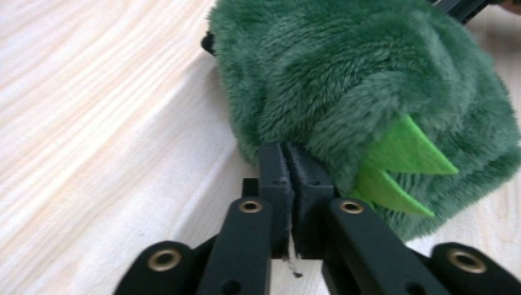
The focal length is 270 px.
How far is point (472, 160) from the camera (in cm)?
10.8
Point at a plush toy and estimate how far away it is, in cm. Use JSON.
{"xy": [343, 68], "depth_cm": 9.7}
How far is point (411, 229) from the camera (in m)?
0.098
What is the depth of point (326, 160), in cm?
8.6
